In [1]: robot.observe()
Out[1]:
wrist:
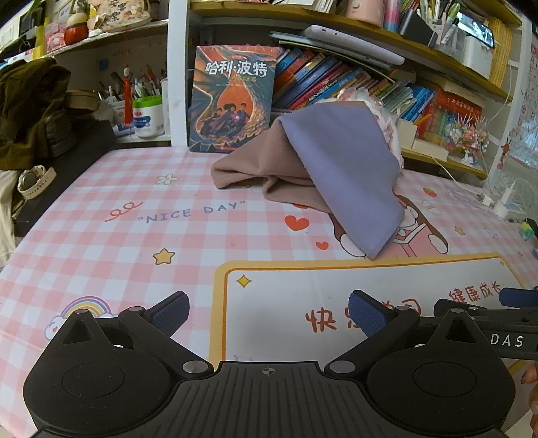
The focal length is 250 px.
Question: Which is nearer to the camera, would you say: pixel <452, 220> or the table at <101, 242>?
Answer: table at <101, 242>

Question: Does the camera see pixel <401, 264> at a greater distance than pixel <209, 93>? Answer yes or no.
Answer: no

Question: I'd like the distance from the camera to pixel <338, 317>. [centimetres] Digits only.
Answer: 22.5

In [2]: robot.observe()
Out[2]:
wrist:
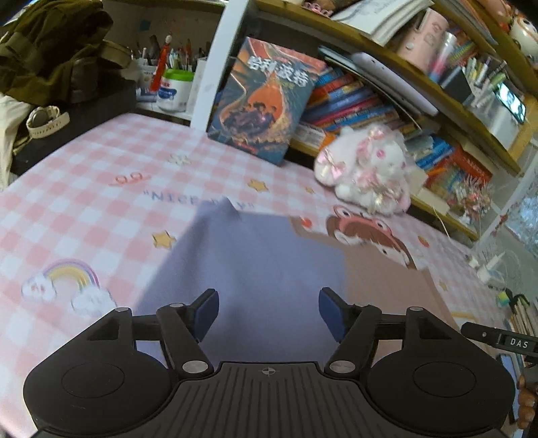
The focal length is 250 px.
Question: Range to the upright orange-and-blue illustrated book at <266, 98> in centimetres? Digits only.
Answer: 43.2

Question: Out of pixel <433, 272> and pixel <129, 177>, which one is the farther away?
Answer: pixel <433, 272>

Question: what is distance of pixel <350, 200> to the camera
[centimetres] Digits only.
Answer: 46.6

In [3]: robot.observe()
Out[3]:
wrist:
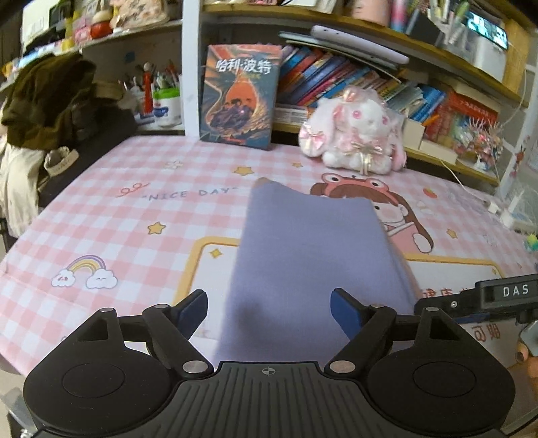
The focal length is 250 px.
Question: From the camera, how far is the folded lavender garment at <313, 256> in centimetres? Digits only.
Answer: 23.5

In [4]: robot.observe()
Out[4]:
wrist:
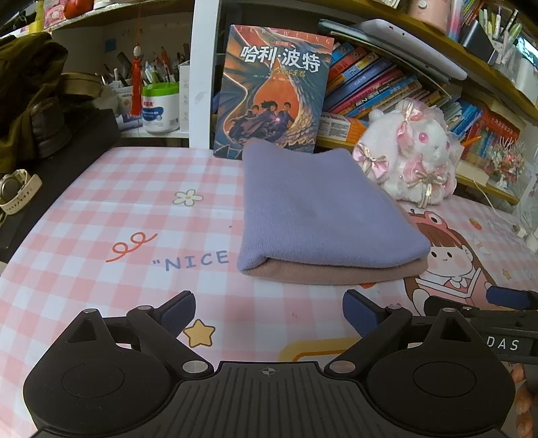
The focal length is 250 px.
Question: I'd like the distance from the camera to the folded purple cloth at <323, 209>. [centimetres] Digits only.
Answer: 25.0

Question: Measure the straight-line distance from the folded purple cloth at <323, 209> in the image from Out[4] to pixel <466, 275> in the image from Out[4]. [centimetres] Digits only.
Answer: 24.0

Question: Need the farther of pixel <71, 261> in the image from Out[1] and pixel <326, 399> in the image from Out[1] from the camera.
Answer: pixel <71, 261> in the image from Out[1]

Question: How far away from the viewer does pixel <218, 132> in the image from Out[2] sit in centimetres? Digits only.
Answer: 47.2

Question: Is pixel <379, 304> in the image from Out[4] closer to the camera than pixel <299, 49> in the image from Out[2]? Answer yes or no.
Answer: yes

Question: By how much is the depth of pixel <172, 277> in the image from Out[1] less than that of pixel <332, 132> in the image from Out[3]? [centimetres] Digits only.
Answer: 19.8

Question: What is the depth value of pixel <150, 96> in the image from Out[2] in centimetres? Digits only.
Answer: 52.8

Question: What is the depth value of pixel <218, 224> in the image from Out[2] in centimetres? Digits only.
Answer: 27.3

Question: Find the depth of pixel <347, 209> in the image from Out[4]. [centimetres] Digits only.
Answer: 26.0

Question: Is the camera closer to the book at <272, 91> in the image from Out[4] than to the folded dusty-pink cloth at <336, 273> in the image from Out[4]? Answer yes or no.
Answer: no

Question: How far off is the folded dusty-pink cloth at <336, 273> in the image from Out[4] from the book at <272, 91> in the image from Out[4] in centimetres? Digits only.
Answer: 28.2

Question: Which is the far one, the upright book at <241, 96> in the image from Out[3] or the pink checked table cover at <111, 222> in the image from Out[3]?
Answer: upright book

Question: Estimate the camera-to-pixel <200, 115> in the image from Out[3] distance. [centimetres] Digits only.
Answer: 52.5

